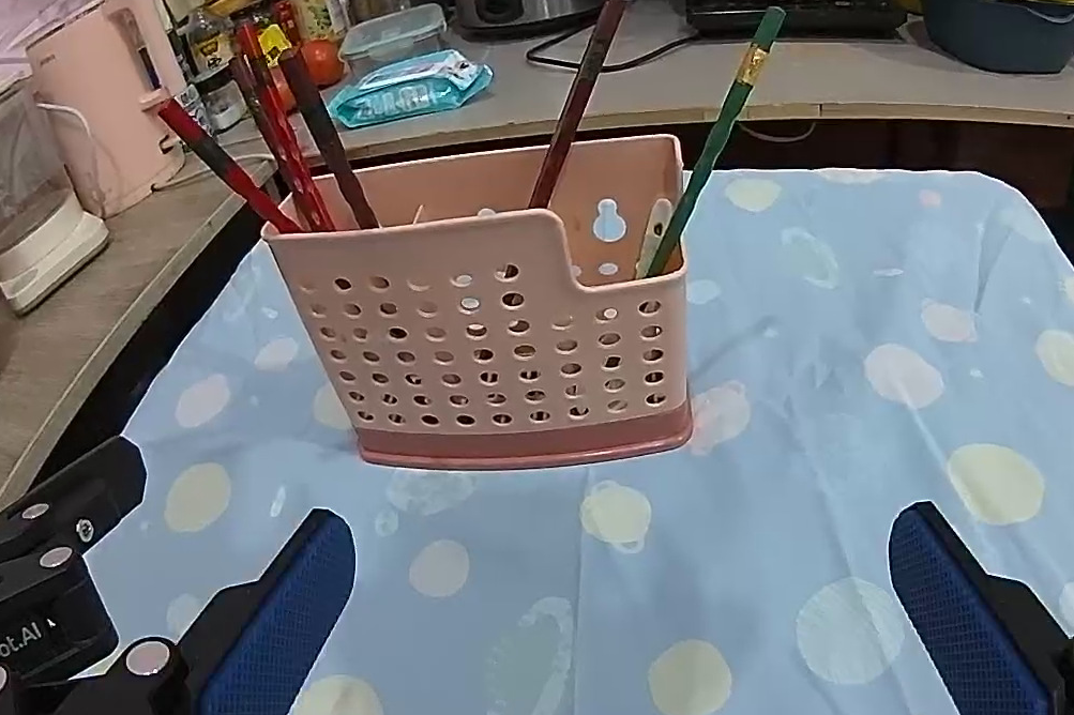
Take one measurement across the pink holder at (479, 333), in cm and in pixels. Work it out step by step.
Actual span ≈ 15.9 cm
Opposite edges: (468, 154), (500, 468)
Span in the image = sqrt((500 - 468)^2 + (468 - 154)^2) = 316 px
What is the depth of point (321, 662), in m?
0.257
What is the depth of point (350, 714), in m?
0.237
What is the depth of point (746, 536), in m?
0.289
